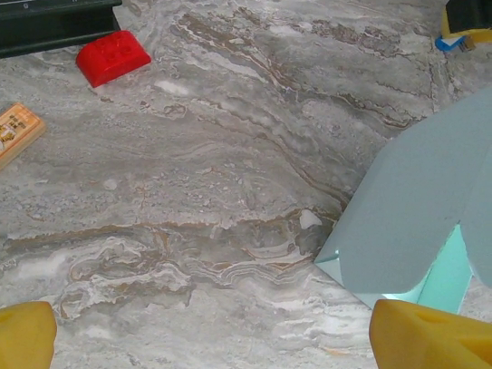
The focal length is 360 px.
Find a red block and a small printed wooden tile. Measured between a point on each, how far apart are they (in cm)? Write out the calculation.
Red block: pixel (113, 58), depth ≈ 32.1 cm
Small printed wooden tile: pixel (1, 137), depth ≈ 27.8 cm
Gap across the image ≈ 11.0 cm
Depth gap = 32.1 - 27.8 = 4.3 cm
Distance = √(gap across the image² + depth gap²) = √(11.0² + 4.3²) = 11.8 cm
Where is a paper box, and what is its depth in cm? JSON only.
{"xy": [419, 216], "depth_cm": 21.5}
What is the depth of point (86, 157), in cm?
30.3
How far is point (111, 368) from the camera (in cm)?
25.3
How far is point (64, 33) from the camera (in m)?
0.323
